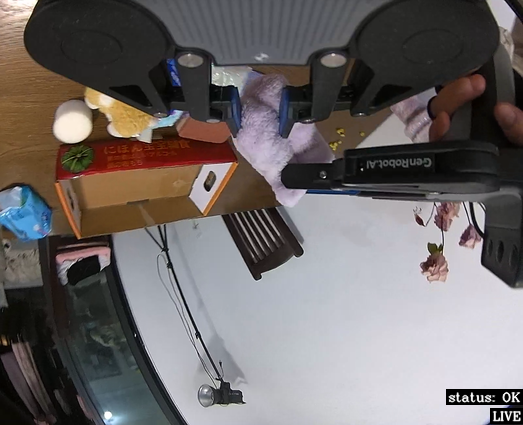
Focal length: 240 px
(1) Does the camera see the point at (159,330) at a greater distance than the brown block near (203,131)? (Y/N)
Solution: Y.
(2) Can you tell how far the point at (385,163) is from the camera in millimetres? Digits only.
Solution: 105
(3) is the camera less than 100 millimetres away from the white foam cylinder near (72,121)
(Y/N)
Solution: N.
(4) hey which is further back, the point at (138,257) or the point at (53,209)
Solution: point at (138,257)
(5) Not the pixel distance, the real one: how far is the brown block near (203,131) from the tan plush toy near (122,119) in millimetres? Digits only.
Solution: 167
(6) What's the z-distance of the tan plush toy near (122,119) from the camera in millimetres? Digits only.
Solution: 244
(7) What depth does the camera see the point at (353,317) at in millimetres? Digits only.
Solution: 868
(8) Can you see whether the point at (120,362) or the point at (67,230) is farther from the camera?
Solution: point at (120,362)
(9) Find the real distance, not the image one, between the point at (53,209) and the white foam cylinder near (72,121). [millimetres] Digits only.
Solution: 292
